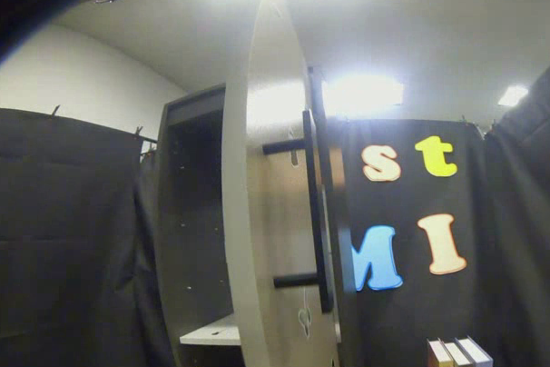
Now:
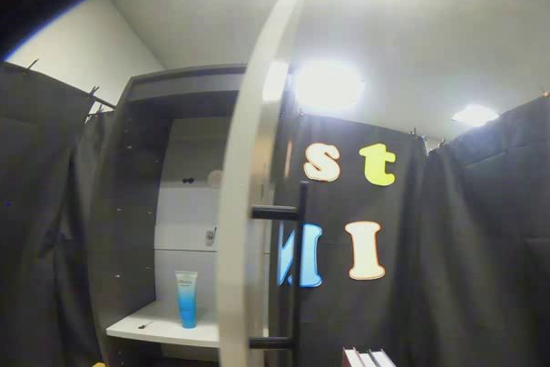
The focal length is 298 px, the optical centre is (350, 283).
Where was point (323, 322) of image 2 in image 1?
[410, 322]
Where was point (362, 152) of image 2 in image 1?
[418, 147]
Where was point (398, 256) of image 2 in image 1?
[477, 244]
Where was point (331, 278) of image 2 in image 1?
[412, 276]
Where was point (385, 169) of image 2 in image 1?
[444, 160]
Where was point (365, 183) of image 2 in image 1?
[428, 176]
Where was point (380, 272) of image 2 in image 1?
[461, 263]
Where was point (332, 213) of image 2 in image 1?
[402, 211]
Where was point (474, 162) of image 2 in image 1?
[528, 134]
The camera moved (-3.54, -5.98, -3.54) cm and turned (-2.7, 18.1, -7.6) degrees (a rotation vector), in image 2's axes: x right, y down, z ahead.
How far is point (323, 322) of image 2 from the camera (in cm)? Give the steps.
Match in image 1: (410, 322)
Lens distortion: too large to triangulate
Estimated depth ≈ 129.5 cm
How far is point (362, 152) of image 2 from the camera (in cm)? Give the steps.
Match in image 1: (418, 147)
Lens distortion: too large to triangulate
Estimated depth ≈ 135.3 cm
